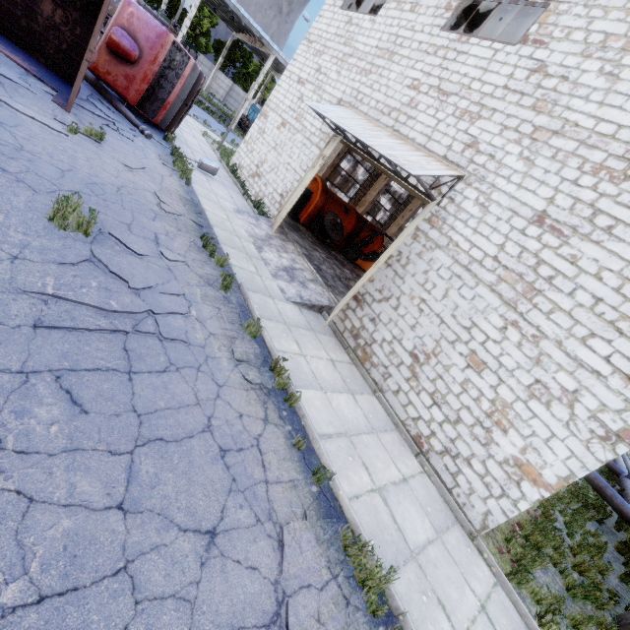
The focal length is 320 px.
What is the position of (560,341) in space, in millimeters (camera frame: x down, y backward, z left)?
(507, -6125, -4776)

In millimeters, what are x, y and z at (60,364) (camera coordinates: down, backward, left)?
(542, -3434, 2774)

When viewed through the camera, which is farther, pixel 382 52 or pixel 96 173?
pixel 382 52

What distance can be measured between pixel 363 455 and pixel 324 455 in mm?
1230

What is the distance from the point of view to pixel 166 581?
267cm

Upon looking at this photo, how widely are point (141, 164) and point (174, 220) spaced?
8.64 feet

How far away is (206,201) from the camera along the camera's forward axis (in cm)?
1062

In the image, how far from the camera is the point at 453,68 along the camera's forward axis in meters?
9.06

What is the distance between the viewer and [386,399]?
8.23 meters

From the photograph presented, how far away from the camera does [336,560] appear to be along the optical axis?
3834mm

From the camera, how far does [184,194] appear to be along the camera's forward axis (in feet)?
32.0

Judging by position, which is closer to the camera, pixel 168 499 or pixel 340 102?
pixel 168 499

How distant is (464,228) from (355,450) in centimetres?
588

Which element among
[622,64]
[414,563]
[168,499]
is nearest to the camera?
[168,499]

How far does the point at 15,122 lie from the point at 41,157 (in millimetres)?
1223

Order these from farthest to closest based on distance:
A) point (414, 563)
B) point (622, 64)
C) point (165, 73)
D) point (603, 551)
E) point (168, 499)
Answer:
point (165, 73) → point (603, 551) → point (622, 64) → point (414, 563) → point (168, 499)

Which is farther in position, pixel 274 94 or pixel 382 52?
pixel 274 94

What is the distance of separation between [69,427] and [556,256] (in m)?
8.41

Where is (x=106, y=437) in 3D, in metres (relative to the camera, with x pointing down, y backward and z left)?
(1.24, -3.19, 2.11)

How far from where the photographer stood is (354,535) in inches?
168

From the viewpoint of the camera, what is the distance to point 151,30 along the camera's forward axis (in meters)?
10.9

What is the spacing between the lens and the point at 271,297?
27.1 feet

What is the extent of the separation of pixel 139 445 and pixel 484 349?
6.72m
